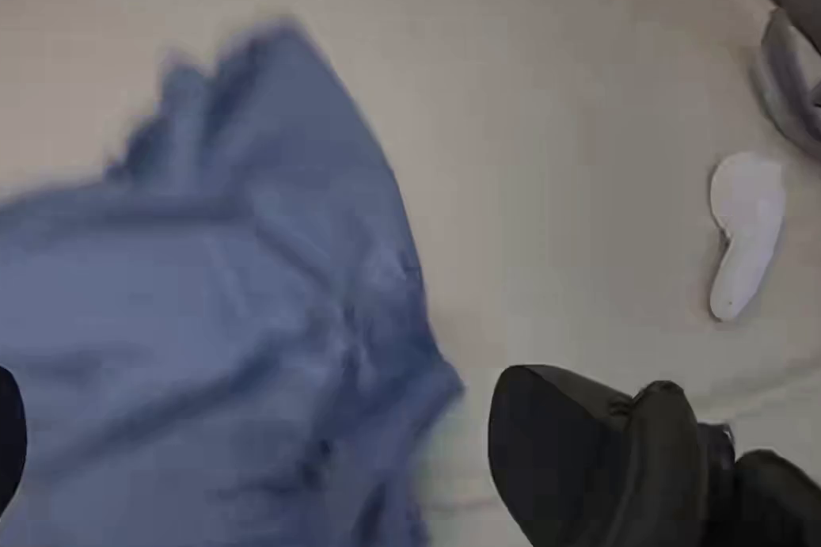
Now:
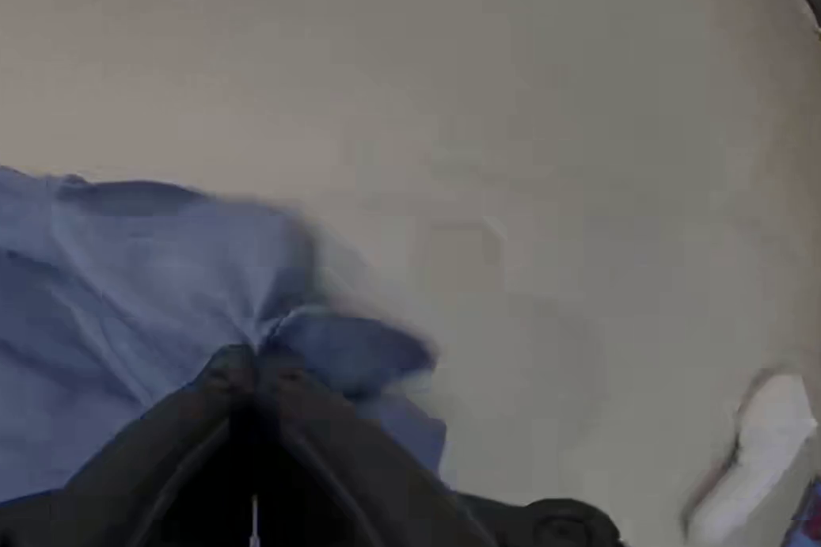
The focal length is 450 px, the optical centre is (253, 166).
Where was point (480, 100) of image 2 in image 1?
[368, 42]
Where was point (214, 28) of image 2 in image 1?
[142, 57]
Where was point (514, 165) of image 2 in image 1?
[408, 75]
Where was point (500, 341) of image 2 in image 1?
[443, 197]
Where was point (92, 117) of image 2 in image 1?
[52, 147]
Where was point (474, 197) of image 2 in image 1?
[382, 105]
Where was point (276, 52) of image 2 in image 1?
[196, 58]
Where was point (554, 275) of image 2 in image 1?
[469, 137]
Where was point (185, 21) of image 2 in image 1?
[117, 59]
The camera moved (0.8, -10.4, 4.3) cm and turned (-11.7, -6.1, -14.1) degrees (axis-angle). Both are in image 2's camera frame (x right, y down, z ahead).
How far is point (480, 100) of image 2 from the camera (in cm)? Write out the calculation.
In image 1: (368, 42)
Lens distortion: too large to triangulate
Depth ≈ 30.5 cm
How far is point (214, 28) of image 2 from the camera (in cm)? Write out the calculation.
In image 1: (142, 57)
Lens distortion: small
With the camera's turn undone = (142, 57) rotated by (11.7, 6.1, 14.1) degrees = (228, -63)
Disparity in y = -63 − 28 = -91 px
Pixels from centre = -63 − 166 = -229 px
Depth = (focal length × move down − pixels from centre × move ahead) / disparity = (450 × (-10.4) − (-229) × 4.3) / (-91) = (-4680 − (-984.7)) / (-91) = -3695.3 / (-91) = 40.6 cm
